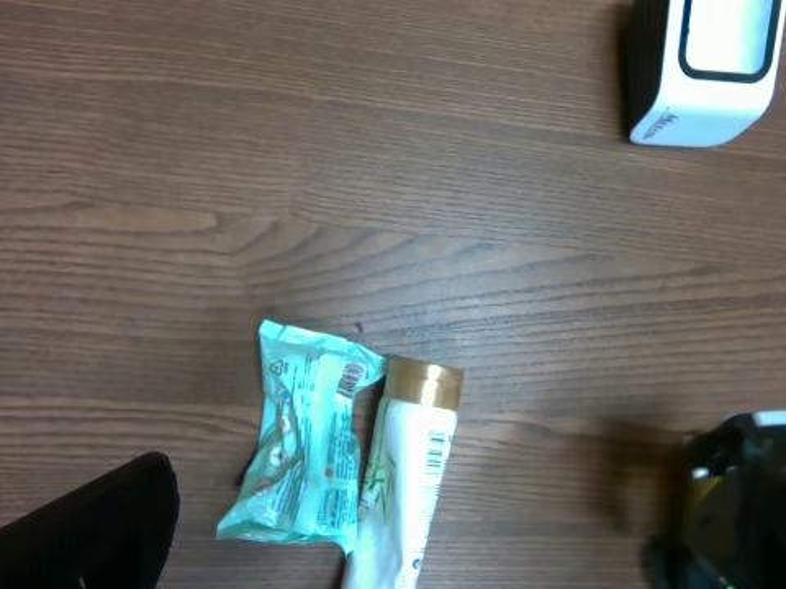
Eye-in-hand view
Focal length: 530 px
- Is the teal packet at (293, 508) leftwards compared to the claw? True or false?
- True
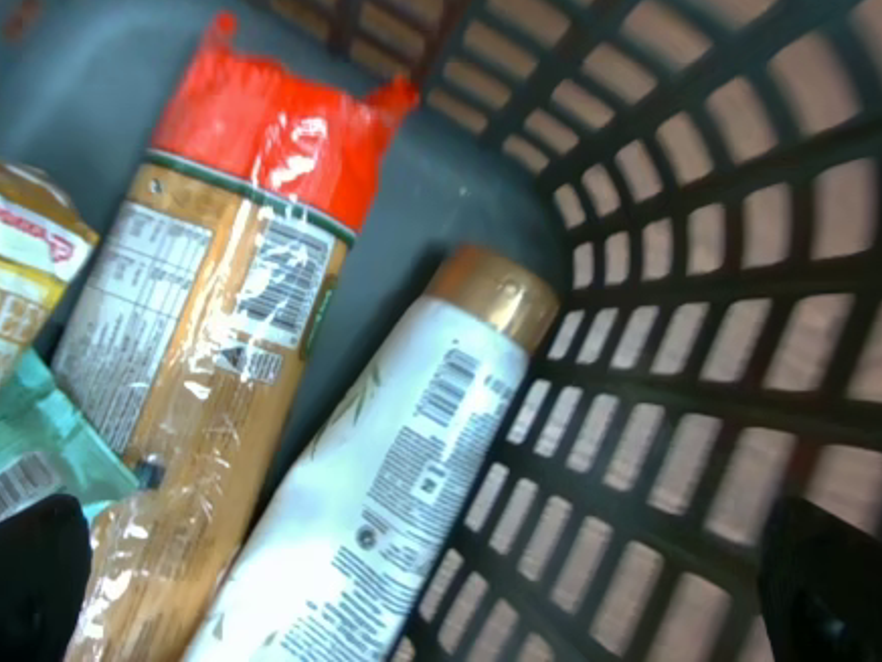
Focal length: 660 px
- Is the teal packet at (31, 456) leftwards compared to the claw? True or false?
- True
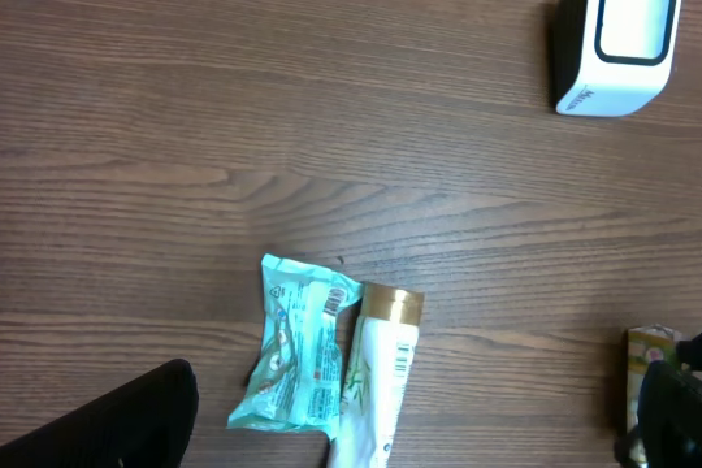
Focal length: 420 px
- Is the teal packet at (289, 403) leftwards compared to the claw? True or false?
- True
